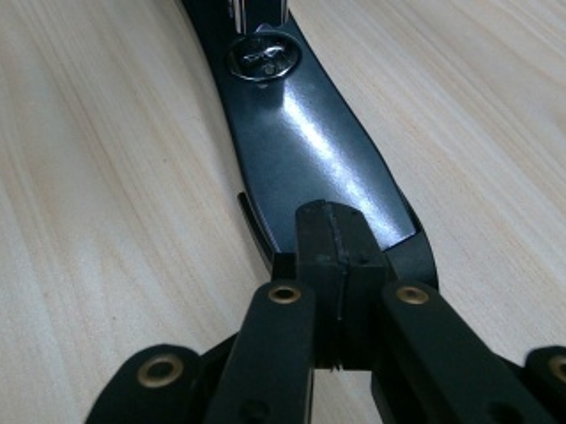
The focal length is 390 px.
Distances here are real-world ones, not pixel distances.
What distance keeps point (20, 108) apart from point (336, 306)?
147 mm

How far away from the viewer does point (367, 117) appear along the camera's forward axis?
15.2 cm

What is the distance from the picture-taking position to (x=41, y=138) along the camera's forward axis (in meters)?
0.145

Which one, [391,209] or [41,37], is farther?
[41,37]

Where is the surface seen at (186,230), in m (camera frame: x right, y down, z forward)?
(-0.033, 0.006, 0.131)

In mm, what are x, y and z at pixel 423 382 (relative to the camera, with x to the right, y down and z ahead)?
(20, 24, 54)

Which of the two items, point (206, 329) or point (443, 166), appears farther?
point (443, 166)

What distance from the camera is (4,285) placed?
0.123 m

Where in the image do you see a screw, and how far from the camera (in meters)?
[264,57], 0.139 meters

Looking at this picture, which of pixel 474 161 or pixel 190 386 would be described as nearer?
pixel 190 386

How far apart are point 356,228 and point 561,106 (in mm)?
129

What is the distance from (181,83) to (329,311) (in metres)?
0.119

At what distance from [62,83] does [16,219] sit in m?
0.059

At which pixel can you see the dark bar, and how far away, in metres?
[315, 149], 0.125 metres

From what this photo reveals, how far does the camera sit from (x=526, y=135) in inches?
5.92

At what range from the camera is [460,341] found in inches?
2.31

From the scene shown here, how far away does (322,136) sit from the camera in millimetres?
127

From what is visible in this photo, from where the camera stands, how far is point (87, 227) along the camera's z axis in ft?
0.431

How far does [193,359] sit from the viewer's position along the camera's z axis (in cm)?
6.0
